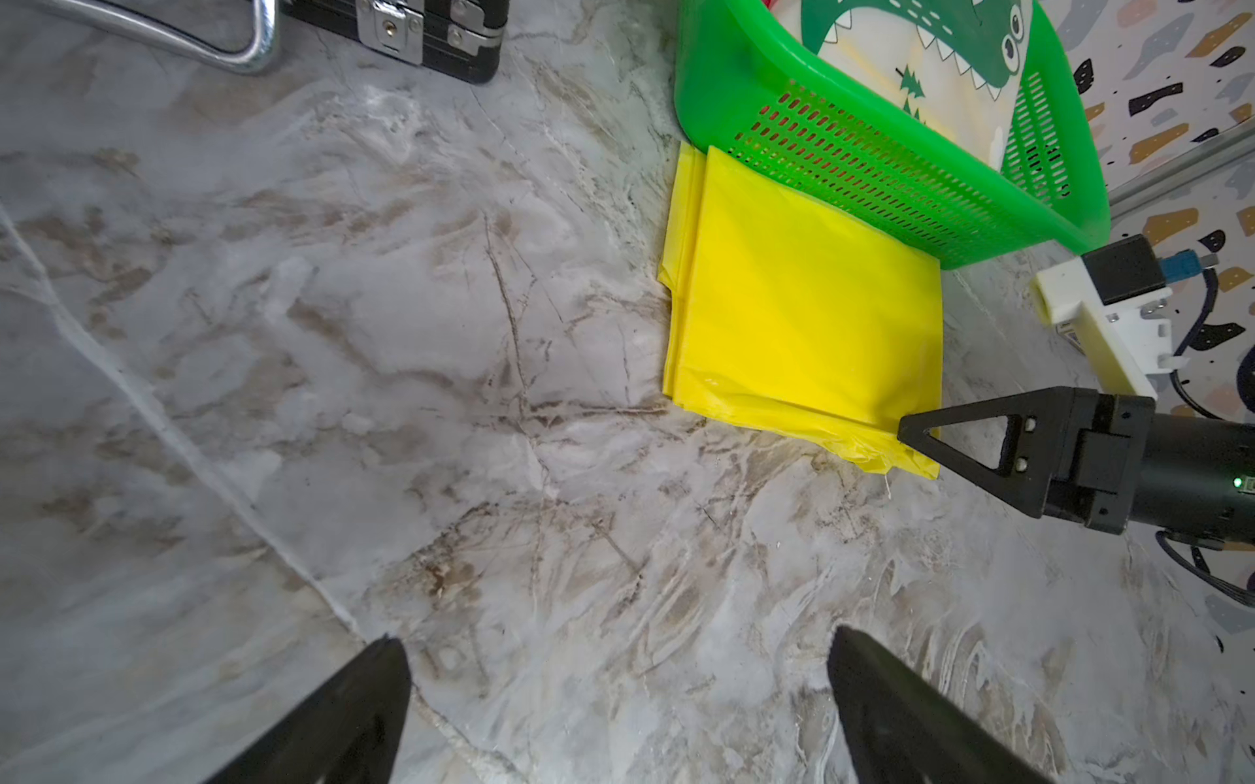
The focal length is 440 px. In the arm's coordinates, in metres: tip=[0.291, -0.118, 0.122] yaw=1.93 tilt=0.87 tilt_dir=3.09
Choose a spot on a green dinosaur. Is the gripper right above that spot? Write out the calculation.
Green dinosaur: pixel (978, 31)
Going straight down, the gripper lands at: (512, 605)
Gap right in the picture ≈ 0.260 m
Gap up in the picture ≈ 0.330 m
Picture right, in the arm's axes = (cos(yaw), sin(yaw)) = (cos(1.93), sin(1.93)) = (-0.352, 0.936)
Picture up, in the arm's axes = (-sin(yaw), cos(yaw)) = (-0.936, -0.352)
Move = gap right × picture right + gap up × picture up = 0.260 × (-0.352, 0.936) + 0.330 × (-0.936, -0.352) = (-0.400, 0.127) m
Target = tip + move = (0.291, -0.118) + (-0.400, 0.127) = (-0.109, 0.009) m
Distance to move = √((-0.400)² + 0.127²) = 0.420 m
Lined up (within 0.02 m)? 0.420 ≥ 0.02, so no
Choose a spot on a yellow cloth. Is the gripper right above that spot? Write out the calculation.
Yellow cloth: pixel (804, 349)
Going straight down, the gripper lands at: (512, 605)
Gap right in the picture ≈ 0.171 m
Gap up in the picture ≈ 0.136 m
Picture right, in the arm's axes = (cos(yaw), sin(yaw)) = (cos(1.93), sin(1.93)) = (-0.352, 0.936)
Picture up, in the arm's axes = (-sin(yaw), cos(yaw)) = (-0.936, -0.352)
Move = gap right × picture right + gap up × picture up = 0.171 × (-0.352, 0.936) + 0.136 × (-0.936, -0.352) = (-0.187, 0.112) m
Target = tip + move = (0.291, -0.118) + (-0.187, 0.112) = (0.104, -0.006) m
Distance to move = √((-0.187)² + 0.112²) = 0.218 m
Lined up (within 0.02 m)? 0.218 ≥ 0.02, so no
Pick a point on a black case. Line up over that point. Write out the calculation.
Black case: pixel (459, 28)
Going straight down, the gripper lands at: (512, 605)
Gap right in the picture ≈ -0.052 m
Gap up in the picture ≈ 0.247 m
Picture right, in the arm's axes = (cos(yaw), sin(yaw)) = (cos(1.93), sin(1.93)) = (-0.352, 0.936)
Picture up, in the arm's axes = (-sin(yaw), cos(yaw)) = (-0.936, -0.352)
Move = gap right × picture right + gap up × picture up = -0.052 × (-0.352, 0.936) + 0.247 × (-0.936, -0.352) = (-0.213, -0.136) m
Target = tip + move = (0.291, -0.118) + (-0.213, -0.136) = (0.078, -0.254) m
Distance to move = √((-0.213)² + (-0.136)²) = 0.253 m
Lined up to begin with (within 0.02 m)? 0.253 ≥ 0.02, so no
